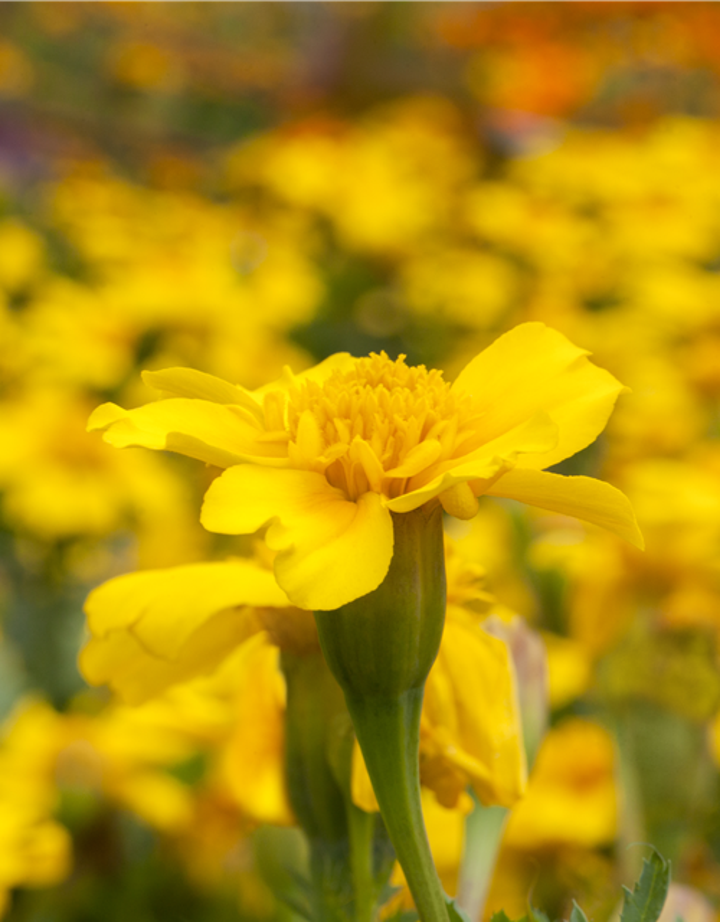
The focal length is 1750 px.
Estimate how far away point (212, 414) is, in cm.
14.6
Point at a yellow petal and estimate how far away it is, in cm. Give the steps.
Location: (177, 601)
Edge pixels: (88, 618), (275, 582)
Span in the image = √((275 − 88)² + (618 − 582)²) = 190 px
True span ≈ 1.7 cm
Distance from the camera = focal length × true span / span in the image = 1750 × 1.7 / 190 = 15.7 cm
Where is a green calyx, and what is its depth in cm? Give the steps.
Location: (392, 615)
Edge pixels: (356, 696), (441, 509)
Span in the image = √((441 − 356)² + (696 − 509)²) = 205 px
True span ≈ 1.6 cm
Distance from the camera = focal length × true span / span in the image = 1750 × 1.6 / 205 = 13.7 cm
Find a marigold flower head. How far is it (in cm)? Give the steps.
Location: (383, 453)
Edge pixels: (107, 440), (599, 431)
Span in the image = √((599 − 107)² + (440 − 431)²) = 492 px
True span ≈ 4.0 cm
Distance from the camera = focal length × true span / span in the image = 1750 × 4.0 / 492 = 14.2 cm
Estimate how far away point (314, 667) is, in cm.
16.5
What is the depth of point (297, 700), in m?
0.166
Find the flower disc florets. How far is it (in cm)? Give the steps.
Location: (378, 425)
Edge pixels: (290, 432), (471, 417)
Span in the image = √((471 − 290)² + (432 − 417)²) = 182 px
True span ≈ 1.5 cm
Distance from the camera = focal length × true span / span in the image = 1750 × 1.5 / 182 = 14.4 cm
